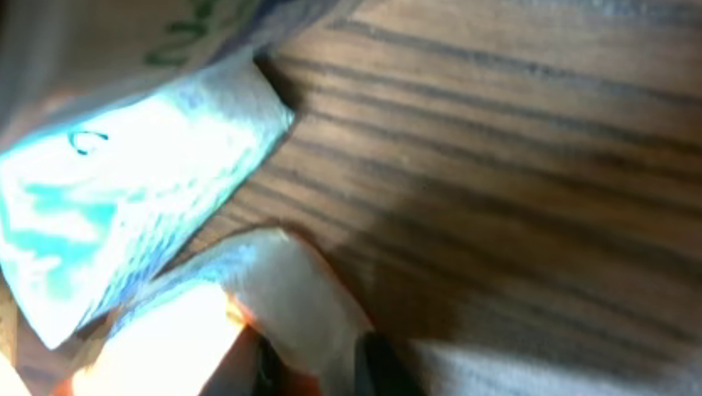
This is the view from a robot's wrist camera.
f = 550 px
Seen from the camera, the surface at (x=497, y=41) lies at a depth of 7.2 cm.
Seen from the camera, the surface at (x=361, y=27) lies at a depth of 8.0 cm.
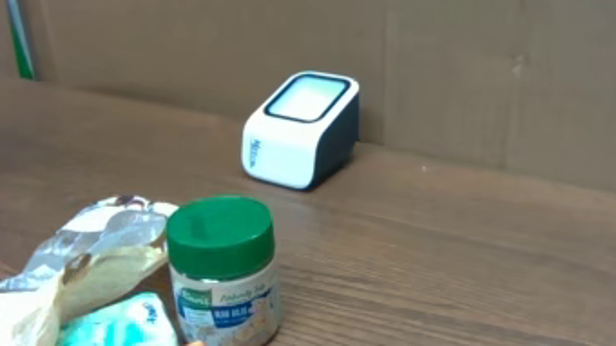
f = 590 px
Seen from the camera, the surface at (x=390, y=254) lies at a depth of 48.1 cm.
Seen from the camera, the surface at (x=187, y=314) lies at a depth of 36.7 cm.
